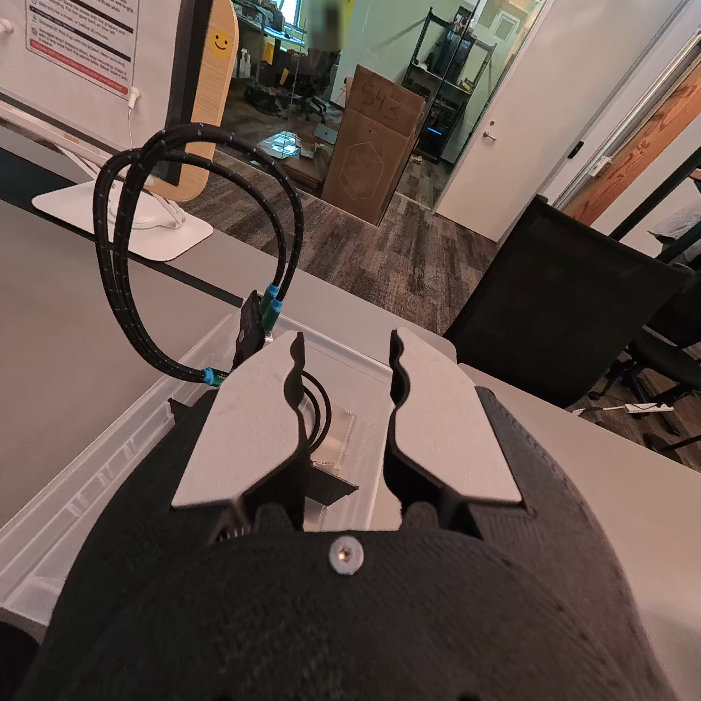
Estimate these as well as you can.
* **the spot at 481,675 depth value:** 1.5 inches
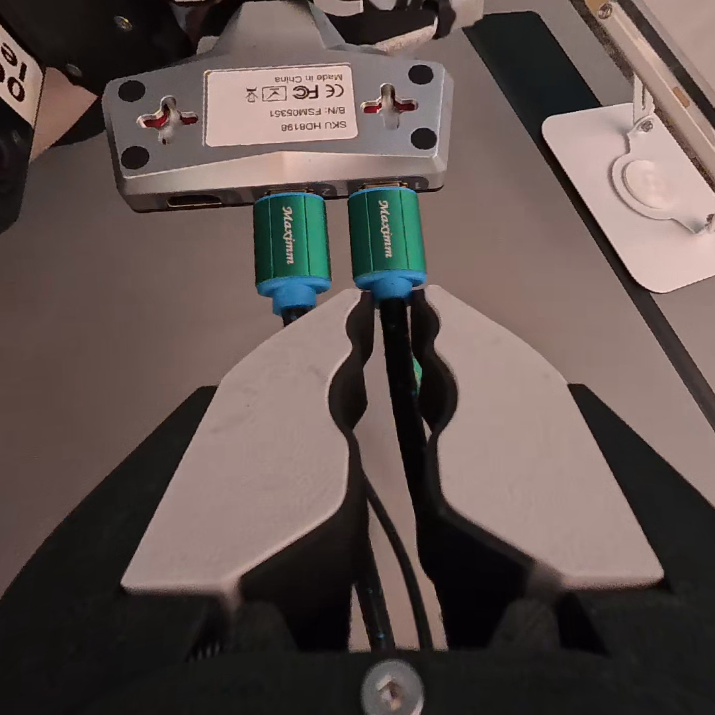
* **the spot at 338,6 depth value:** 7.1 inches
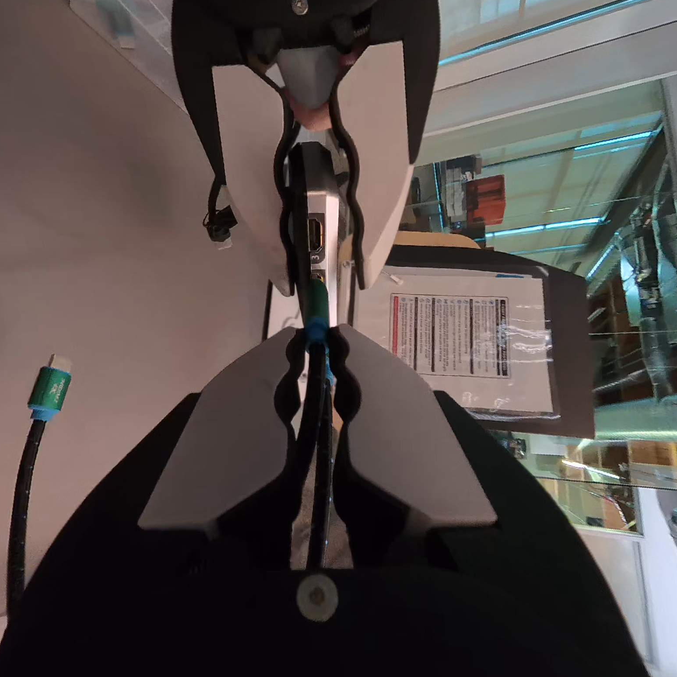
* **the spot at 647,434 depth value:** 156.6 inches
